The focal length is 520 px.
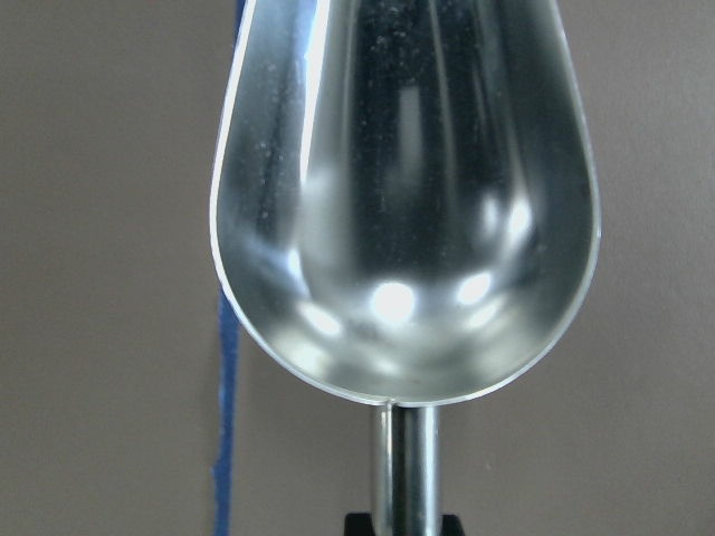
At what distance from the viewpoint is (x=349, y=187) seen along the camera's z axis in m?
0.14

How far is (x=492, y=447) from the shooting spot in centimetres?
23.4

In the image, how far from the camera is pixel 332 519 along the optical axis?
23.9 centimetres

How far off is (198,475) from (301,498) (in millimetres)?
50

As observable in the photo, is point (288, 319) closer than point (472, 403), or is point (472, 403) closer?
point (288, 319)

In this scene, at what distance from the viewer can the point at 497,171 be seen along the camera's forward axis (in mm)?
141

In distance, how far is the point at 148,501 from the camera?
9.64 inches

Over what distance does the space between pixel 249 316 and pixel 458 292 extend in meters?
0.05

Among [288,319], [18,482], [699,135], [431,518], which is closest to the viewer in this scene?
[431,518]

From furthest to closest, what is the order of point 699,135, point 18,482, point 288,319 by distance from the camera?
point 18,482, point 699,135, point 288,319

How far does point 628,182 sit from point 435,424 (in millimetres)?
168

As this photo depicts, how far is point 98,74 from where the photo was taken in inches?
9.43

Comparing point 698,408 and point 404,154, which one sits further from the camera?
point 698,408

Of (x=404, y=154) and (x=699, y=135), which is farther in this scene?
(x=699, y=135)

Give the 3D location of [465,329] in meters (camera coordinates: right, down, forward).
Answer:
(0.027, 0.016, 0.132)

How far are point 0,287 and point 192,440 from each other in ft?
0.39

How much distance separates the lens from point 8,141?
243 millimetres

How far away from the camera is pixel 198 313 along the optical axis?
0.24m

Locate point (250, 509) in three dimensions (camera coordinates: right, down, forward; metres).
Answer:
(-0.051, 0.114, 0.242)

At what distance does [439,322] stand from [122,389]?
17.8 cm

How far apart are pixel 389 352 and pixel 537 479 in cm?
14.9

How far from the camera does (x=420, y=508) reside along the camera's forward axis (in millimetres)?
108

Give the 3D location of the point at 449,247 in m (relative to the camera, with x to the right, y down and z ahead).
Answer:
(0.024, -0.005, 0.139)
